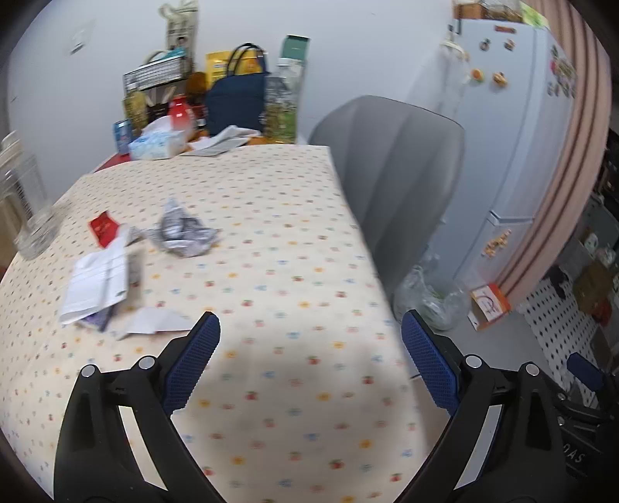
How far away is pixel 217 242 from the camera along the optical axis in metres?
0.27

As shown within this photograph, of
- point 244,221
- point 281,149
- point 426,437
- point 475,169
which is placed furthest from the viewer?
point 475,169

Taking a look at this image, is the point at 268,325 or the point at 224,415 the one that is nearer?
the point at 224,415

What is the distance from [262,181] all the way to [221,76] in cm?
53.3

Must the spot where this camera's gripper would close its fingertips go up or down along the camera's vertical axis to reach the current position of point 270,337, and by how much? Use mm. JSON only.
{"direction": "down", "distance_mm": 40}

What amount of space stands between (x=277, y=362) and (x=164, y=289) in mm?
137

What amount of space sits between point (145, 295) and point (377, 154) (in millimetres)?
642

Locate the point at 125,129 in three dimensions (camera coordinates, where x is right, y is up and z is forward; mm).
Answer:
(-545, 351, 485)

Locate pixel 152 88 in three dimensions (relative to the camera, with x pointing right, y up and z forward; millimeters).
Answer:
(-568, 578, 575)

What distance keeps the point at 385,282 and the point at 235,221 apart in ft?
1.41

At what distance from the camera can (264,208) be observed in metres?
0.33

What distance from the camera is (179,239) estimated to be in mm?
224

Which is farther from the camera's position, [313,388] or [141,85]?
[141,85]

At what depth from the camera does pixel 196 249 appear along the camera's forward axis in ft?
0.79

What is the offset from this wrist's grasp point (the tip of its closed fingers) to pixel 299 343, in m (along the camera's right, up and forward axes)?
(-0.008, -0.044, 0.053)

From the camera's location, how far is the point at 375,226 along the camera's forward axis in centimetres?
66.5

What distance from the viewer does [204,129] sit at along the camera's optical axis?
2.153 ft

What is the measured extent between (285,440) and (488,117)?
1113 millimetres

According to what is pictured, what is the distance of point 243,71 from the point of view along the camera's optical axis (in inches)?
23.21

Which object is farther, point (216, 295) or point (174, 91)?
point (174, 91)

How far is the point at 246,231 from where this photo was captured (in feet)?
0.94

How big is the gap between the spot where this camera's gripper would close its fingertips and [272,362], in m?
0.07

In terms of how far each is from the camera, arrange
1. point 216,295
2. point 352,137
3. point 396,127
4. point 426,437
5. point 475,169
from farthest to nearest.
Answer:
point 475,169
point 352,137
point 396,127
point 216,295
point 426,437

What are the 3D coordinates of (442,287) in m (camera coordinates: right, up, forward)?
(0.598, -0.177, 0.941)

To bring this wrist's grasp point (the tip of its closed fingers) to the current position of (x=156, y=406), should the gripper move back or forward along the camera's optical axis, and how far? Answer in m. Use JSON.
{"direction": "back", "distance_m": 0.086}

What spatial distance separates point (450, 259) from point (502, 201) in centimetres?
41.8

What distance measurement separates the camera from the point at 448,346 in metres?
0.08
